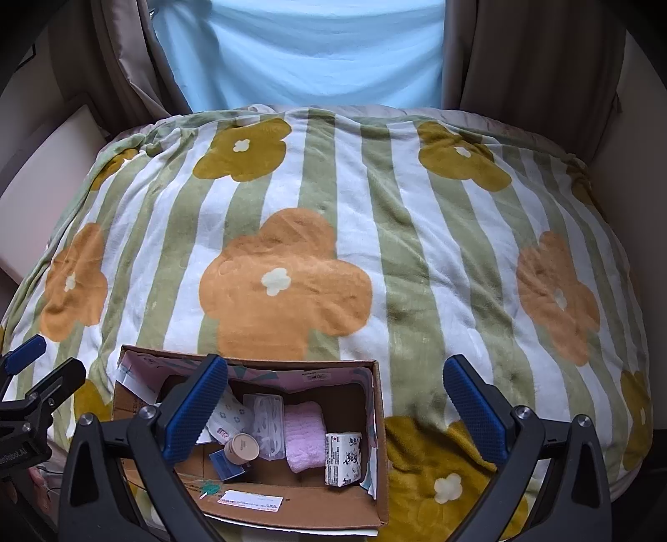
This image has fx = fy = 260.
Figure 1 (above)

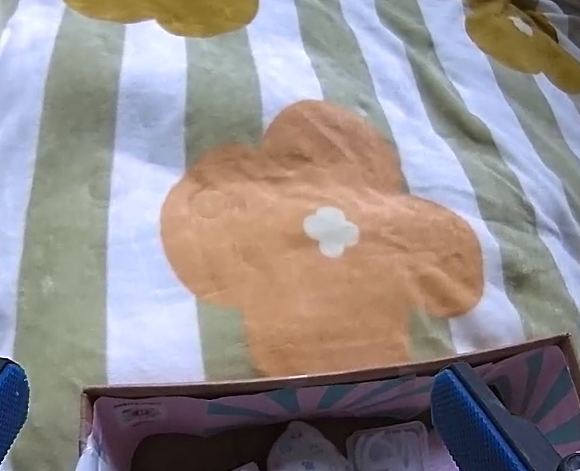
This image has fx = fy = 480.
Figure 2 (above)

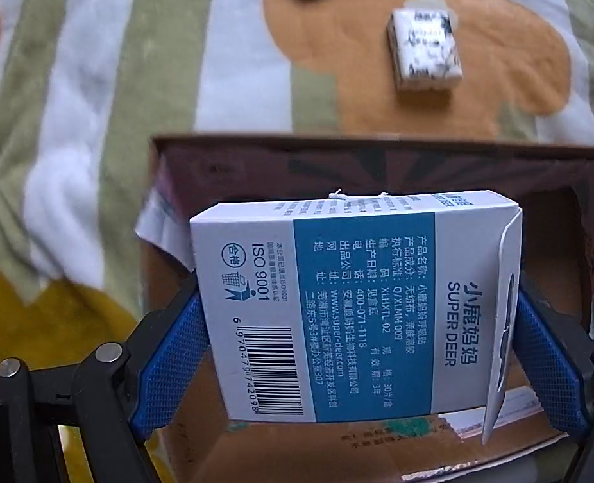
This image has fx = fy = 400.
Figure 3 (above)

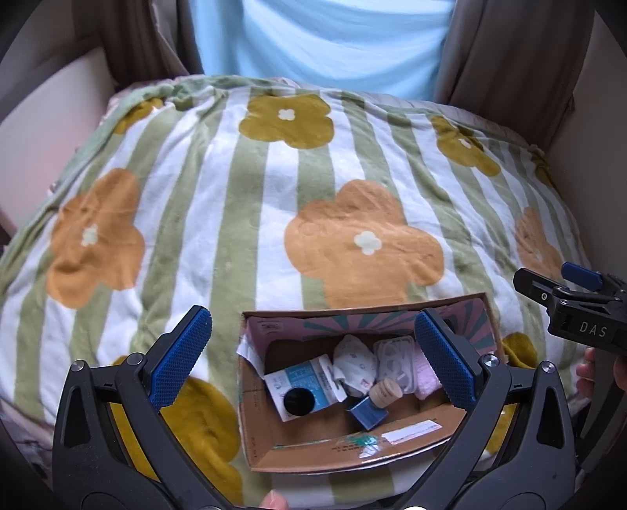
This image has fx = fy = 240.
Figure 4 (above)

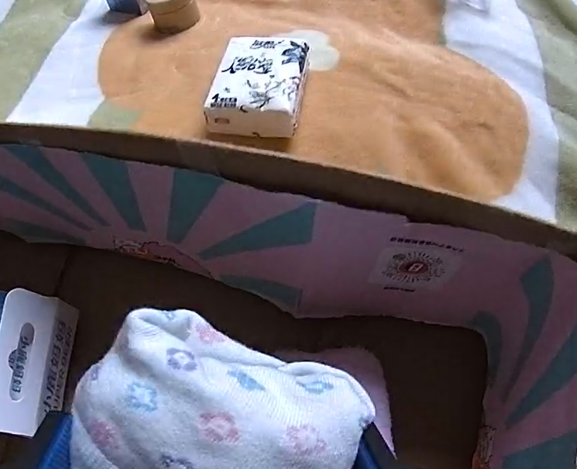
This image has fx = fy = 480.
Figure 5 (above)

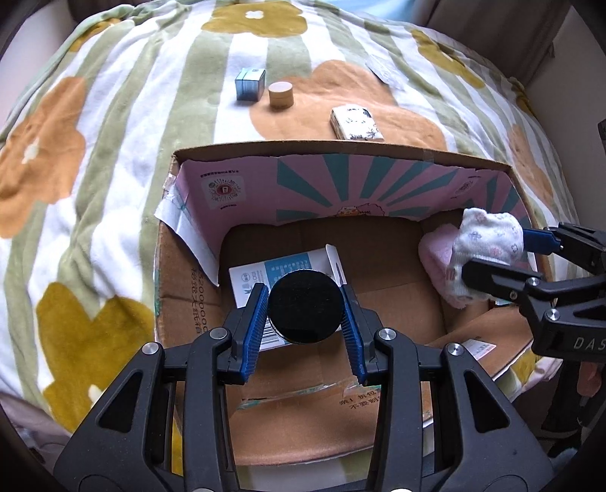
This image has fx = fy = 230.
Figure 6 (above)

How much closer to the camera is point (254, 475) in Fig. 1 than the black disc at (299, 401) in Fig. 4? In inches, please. 2.5 inches
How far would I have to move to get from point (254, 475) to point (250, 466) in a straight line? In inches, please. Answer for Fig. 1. 0.5 inches
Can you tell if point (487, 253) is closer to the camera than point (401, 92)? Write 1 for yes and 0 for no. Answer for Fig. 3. 1
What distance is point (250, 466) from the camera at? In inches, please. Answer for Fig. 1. 7.8 inches
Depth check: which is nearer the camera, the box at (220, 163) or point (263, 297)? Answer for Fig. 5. The box at (220, 163)
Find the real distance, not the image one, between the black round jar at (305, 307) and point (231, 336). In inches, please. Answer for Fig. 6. 1.5 inches
